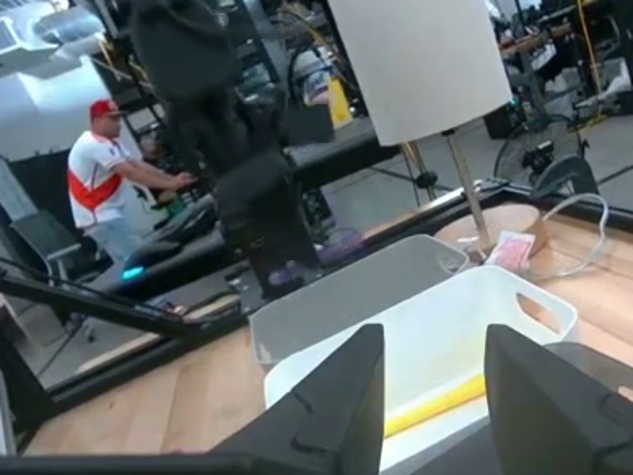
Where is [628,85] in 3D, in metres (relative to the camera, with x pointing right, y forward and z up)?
(2.355, 3.727, 1.156)

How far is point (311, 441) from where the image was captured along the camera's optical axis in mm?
60

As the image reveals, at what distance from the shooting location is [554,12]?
4274 millimetres

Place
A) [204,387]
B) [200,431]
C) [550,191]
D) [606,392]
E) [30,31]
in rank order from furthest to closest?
[30,31]
[550,191]
[204,387]
[200,431]
[606,392]

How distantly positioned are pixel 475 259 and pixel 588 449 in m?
0.52

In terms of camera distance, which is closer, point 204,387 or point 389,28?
point 389,28

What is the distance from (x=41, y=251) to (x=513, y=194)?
4.95 m

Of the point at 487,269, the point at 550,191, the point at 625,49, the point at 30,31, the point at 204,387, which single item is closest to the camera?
the point at 487,269

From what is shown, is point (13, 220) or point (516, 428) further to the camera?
point (13, 220)

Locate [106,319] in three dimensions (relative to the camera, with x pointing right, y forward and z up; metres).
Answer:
(-0.283, 0.763, -0.114)

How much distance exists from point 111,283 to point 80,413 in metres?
0.44

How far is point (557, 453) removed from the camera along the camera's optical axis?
0.07 meters

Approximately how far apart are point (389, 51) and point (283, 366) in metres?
0.34

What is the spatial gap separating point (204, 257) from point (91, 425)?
1.565ft

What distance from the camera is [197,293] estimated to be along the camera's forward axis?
1.06 m

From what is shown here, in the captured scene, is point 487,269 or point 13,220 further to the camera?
point 13,220

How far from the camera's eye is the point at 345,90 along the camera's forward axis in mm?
1444

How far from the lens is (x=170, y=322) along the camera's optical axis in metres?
0.77

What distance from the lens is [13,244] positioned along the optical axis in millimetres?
5146

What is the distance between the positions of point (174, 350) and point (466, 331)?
0.51 metres

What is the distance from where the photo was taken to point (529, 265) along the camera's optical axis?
505mm

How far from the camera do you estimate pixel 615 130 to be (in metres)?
3.70

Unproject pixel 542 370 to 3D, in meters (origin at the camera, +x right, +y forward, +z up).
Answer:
(0.035, 0.077, -0.021)
